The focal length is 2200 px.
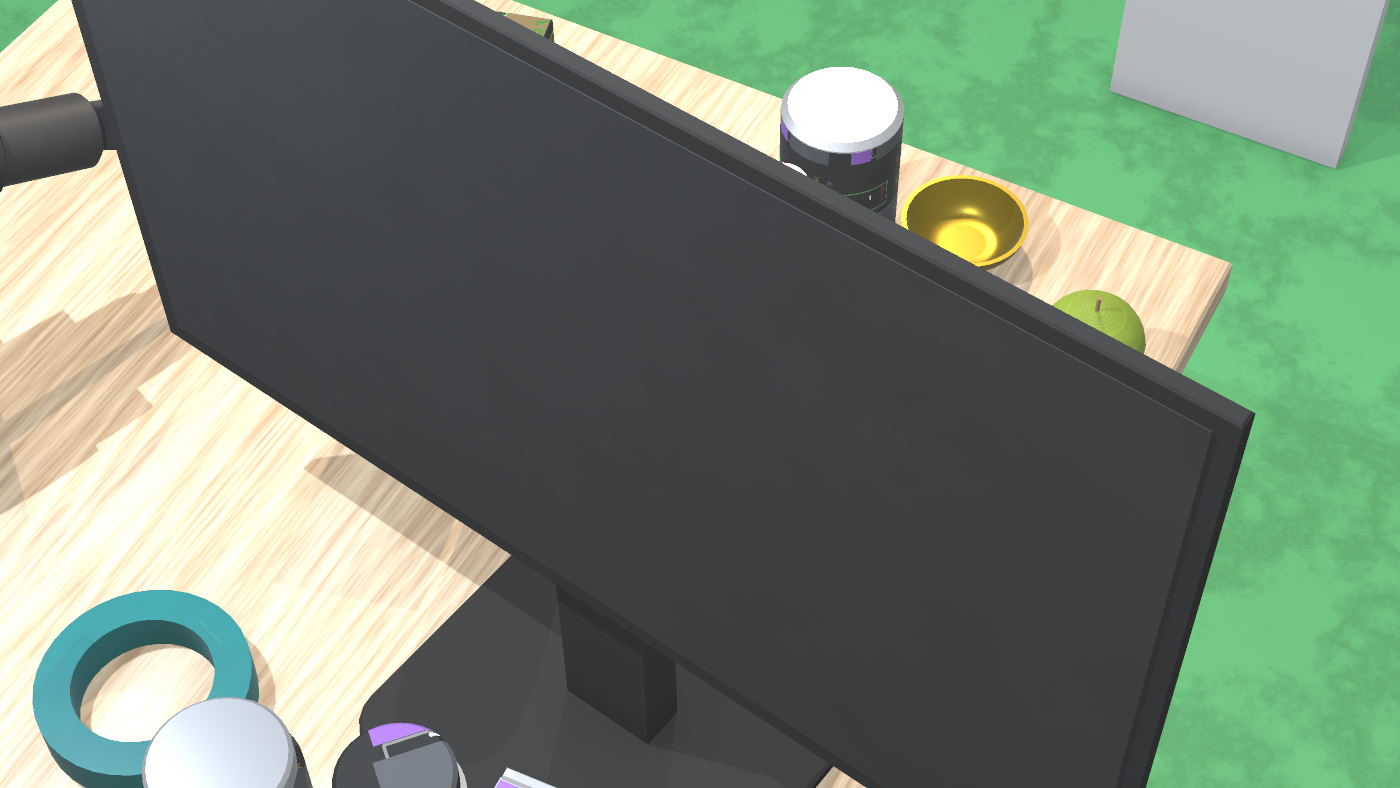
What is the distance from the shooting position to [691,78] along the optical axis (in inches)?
58.85

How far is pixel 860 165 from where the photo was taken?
1.31 meters

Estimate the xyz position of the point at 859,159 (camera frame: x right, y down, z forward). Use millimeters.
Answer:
(94, -139, 1303)

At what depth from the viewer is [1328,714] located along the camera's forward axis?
220.3cm

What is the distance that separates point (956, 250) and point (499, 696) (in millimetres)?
424

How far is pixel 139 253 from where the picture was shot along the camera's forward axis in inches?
55.02

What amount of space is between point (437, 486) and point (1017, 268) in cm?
45.6

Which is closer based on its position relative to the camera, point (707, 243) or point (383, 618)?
point (707, 243)

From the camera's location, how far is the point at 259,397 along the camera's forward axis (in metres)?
1.32

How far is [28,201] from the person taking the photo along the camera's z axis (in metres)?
1.43

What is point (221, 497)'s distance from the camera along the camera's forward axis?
127.4 cm

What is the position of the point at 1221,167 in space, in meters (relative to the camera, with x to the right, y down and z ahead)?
(0.638, -0.277, 2.692)

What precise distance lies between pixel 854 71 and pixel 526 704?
0.44m

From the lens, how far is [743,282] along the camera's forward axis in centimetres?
80.3

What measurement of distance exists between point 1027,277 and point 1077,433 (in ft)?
2.14

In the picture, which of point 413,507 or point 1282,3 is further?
point 1282,3
